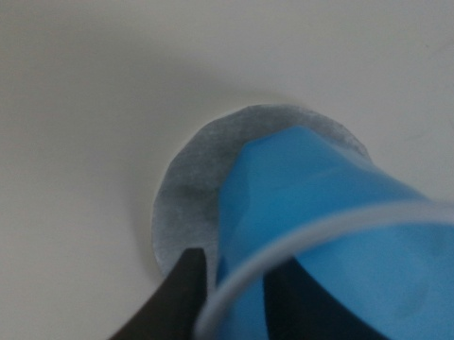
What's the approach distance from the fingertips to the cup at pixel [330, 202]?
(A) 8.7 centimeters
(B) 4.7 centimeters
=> B
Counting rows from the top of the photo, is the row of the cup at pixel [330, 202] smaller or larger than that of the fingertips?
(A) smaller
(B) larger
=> A
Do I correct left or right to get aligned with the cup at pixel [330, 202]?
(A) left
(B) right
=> B
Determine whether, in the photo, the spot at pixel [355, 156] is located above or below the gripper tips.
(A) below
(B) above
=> B
